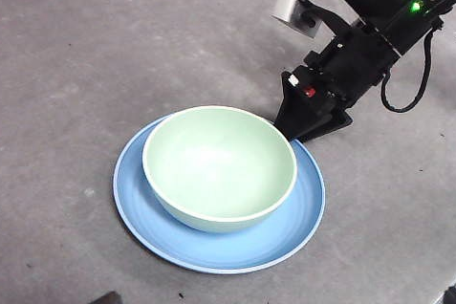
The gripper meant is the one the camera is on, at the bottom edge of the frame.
1. What's the approach-axis offset to the green bowl at x=220, y=163 from the fingertips in m? Roughly is fine. Return JSON.
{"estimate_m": 0.33}
2. Which way, and how far, should the hand shift sideways to be centered on the green bowl at x=220, y=163 in m? Roughly is fine. Return JSON. Count right as positive.
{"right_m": -0.07}
